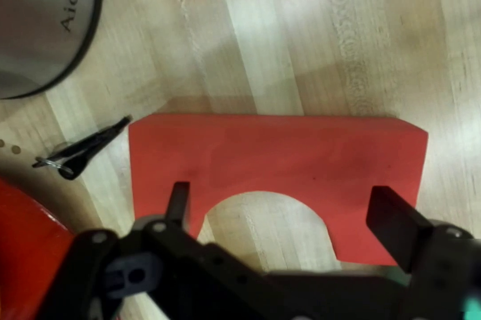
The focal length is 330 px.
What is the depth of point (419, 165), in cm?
15.9
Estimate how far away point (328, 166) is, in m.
0.166
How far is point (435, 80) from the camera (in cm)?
17.9
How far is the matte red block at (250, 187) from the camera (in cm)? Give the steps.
True size ~ 15.1 cm
Edge pixels: (133, 185), (417, 191)
Size in the image = sqrt((417 - 133)**2 + (191 - 185)**2) = 284 px
Distance from the camera = focal length * true size / size in the image = 330 * 15.1 / 284 = 17.5 cm
